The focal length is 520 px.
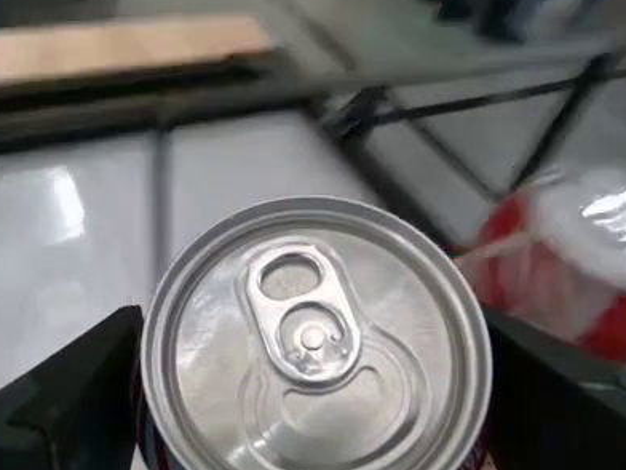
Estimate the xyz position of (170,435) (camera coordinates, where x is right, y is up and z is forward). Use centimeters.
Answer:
(-2.1, -3.0, 7.4)

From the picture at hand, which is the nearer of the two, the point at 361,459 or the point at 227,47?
the point at 361,459

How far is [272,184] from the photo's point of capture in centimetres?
40.2

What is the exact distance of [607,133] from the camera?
2.199 metres

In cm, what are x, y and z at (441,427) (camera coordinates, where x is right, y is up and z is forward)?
(1.9, -2.9, 8.0)

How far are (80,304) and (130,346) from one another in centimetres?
23.3

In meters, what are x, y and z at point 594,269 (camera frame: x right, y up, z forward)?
(0.078, -0.010, 0.154)

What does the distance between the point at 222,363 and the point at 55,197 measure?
31.6 centimetres

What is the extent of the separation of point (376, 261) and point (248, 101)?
0.381 meters

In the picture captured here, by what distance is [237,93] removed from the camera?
452mm

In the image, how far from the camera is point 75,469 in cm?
6.6

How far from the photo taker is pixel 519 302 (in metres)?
0.167

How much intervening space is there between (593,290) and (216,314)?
4.62 inches

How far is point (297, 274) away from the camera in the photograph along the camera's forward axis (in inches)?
3.57

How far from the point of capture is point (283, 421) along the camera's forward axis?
0.078 meters

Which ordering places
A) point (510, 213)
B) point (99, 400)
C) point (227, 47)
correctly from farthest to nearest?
1. point (227, 47)
2. point (510, 213)
3. point (99, 400)

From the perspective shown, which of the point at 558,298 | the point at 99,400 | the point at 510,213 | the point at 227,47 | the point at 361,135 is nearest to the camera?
the point at 99,400

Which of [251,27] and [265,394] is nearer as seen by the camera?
[265,394]

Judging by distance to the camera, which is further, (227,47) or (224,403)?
(227,47)

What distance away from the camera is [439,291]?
93 millimetres

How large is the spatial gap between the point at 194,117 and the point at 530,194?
1.073ft

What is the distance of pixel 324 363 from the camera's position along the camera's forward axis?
0.082 m

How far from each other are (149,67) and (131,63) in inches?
1.38
